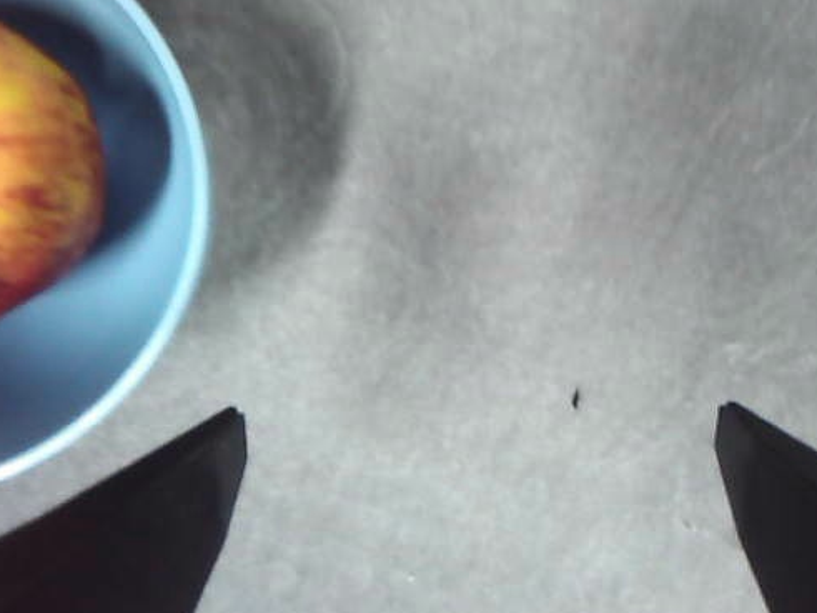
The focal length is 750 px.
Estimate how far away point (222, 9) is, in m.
0.206
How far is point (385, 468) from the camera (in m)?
0.210
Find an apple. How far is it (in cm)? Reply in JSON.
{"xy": [2, 160], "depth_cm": 14.1}
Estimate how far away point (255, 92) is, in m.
0.207
